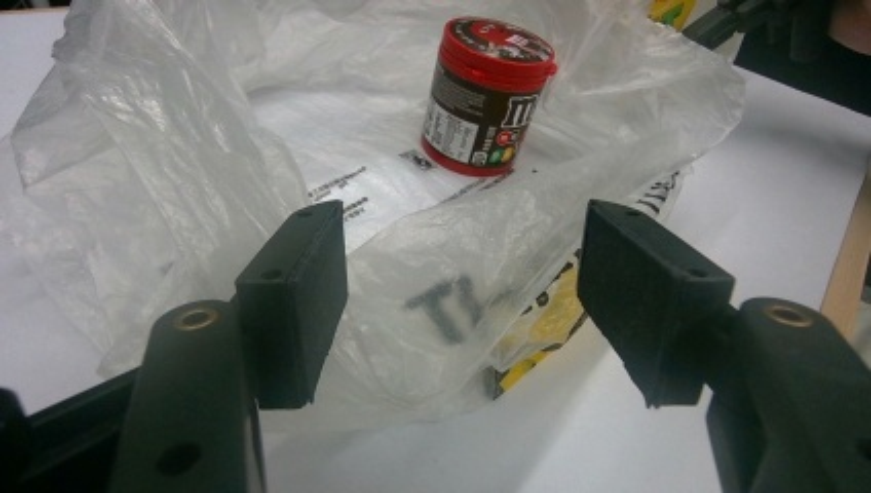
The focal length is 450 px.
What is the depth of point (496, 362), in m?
0.165
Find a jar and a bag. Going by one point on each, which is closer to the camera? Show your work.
Jar: at (483, 97), depth ≈ 24.2 cm
Bag: at (204, 132), depth ≈ 10.0 cm
Depths: 10.0 < 24.2
Closer to the camera: bag
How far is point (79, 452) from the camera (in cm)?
6.1
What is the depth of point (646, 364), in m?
0.084
